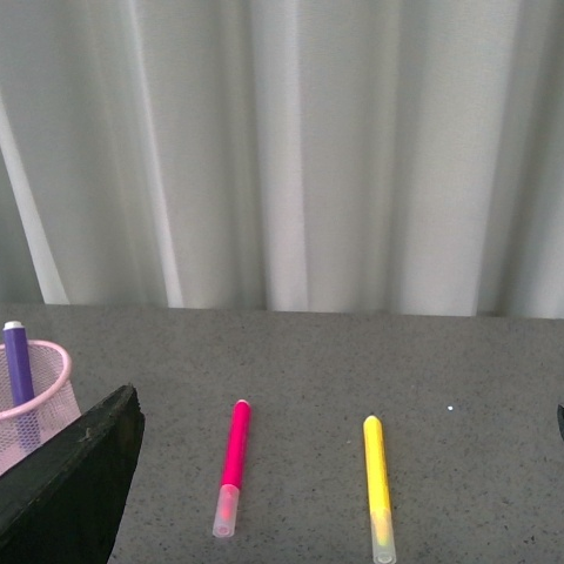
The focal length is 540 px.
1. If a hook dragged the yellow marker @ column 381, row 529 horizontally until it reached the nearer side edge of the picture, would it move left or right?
right
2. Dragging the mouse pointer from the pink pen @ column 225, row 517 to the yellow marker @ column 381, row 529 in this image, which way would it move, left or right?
right
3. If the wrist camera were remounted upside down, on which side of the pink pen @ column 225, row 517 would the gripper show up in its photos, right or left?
left
